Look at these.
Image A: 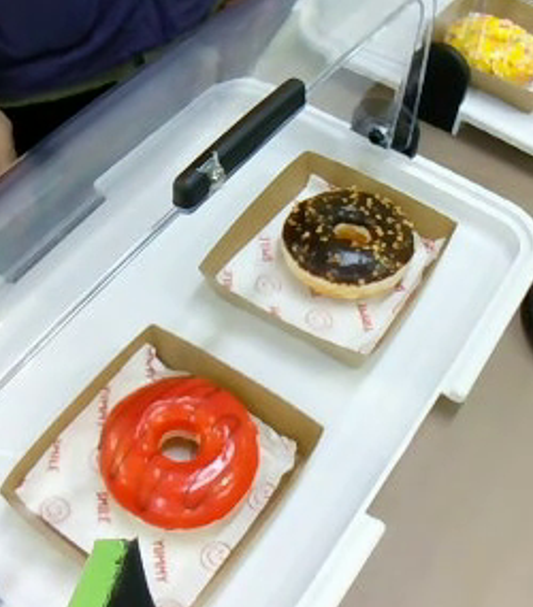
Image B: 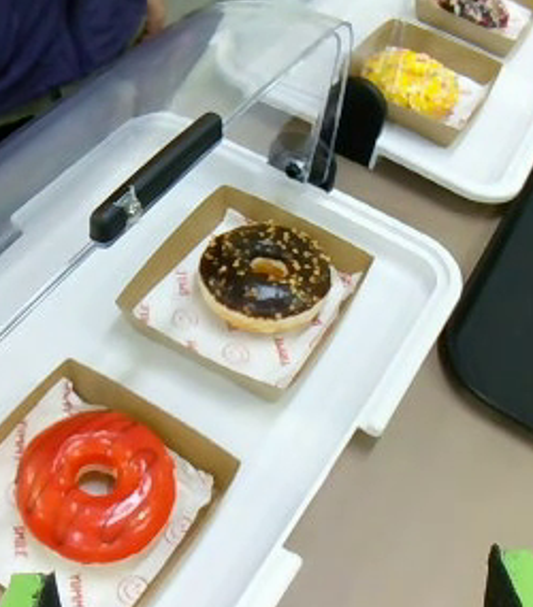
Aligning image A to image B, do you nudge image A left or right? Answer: left
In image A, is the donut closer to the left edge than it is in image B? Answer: no
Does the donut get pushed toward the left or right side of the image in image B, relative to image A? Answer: left
